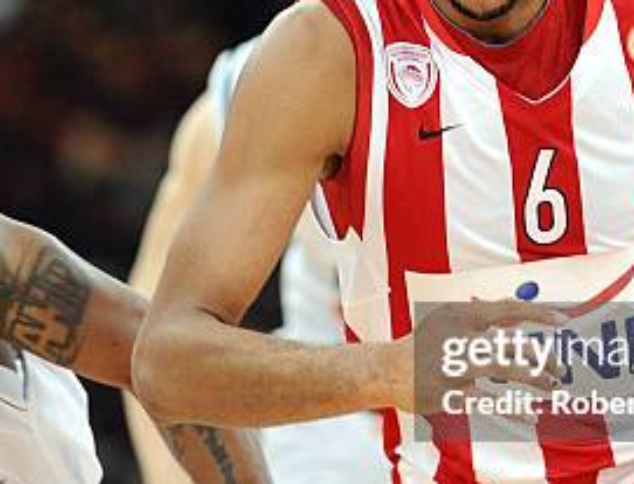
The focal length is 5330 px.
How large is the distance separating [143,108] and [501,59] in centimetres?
1469

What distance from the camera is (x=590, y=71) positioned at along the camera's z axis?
9.13 m

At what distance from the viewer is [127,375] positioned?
31.9 ft

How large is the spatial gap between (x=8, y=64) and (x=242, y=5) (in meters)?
1.17

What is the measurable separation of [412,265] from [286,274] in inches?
154

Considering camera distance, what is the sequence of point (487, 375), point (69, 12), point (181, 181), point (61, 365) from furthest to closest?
point (69, 12) > point (181, 181) > point (61, 365) > point (487, 375)

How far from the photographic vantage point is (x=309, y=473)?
12936mm

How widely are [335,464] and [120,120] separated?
11015 mm

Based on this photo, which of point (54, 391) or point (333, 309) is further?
point (333, 309)

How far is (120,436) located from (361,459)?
26.5 ft

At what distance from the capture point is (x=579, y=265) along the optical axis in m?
9.11

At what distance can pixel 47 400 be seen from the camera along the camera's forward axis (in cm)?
1027

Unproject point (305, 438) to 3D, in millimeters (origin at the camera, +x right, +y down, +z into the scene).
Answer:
(-29, 481, 13037)

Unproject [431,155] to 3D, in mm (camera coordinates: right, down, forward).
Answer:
(195, -147, 9063)

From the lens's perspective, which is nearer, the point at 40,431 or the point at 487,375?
the point at 487,375

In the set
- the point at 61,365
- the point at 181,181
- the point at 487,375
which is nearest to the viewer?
the point at 487,375

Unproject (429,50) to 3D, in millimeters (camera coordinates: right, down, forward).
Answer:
(192, -328, 9116)

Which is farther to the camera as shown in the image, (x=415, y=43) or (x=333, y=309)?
(x=333, y=309)

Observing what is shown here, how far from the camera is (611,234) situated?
913 cm

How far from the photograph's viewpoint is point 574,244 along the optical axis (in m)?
9.09

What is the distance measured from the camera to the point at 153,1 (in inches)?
969

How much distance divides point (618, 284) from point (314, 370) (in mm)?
886

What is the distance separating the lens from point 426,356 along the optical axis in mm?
8128
